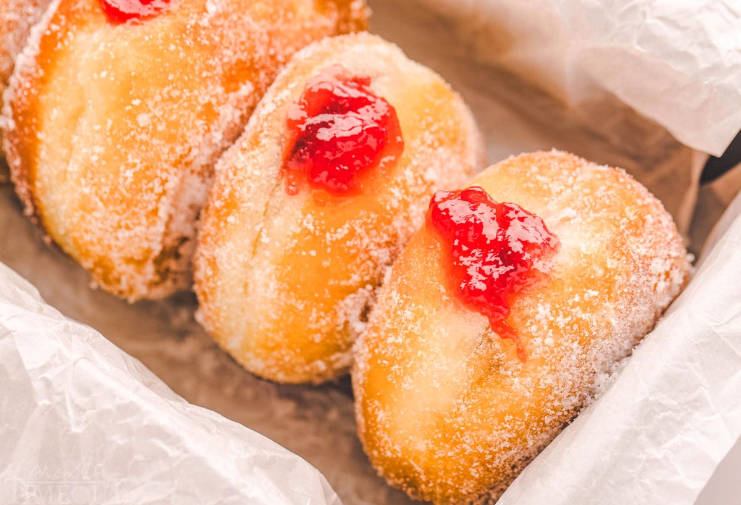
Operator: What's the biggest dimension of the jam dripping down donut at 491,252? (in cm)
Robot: 4.0
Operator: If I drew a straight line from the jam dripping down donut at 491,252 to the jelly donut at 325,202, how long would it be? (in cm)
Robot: 4.3
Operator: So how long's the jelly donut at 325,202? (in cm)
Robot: 8.5
